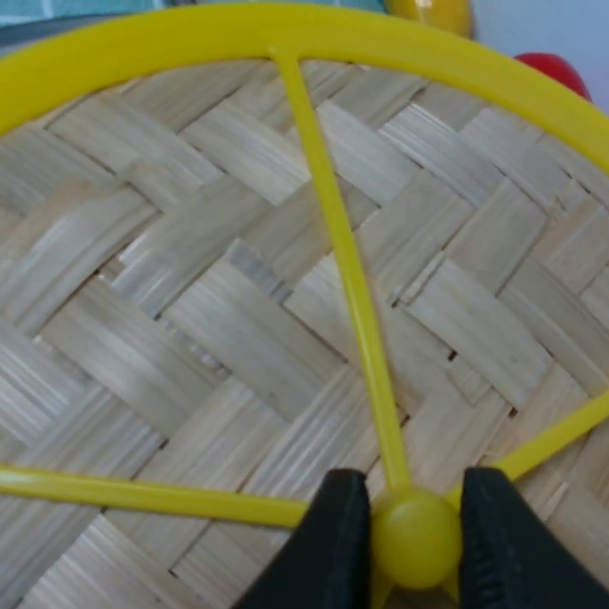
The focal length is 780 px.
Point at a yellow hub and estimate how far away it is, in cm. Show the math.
Position in the image: (414, 524)
Edge pixels: (416, 488), (416, 588)
Size in the image = 588 − 488 = 100 px
Real size ≈ 1.3 cm
Distance from the camera = focal length × real size ÷ size in the image = 780 × 1.3 ÷ 100 = 10.1 cm
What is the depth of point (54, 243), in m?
0.119
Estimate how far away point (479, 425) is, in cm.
12.5
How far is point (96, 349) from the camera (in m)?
0.114
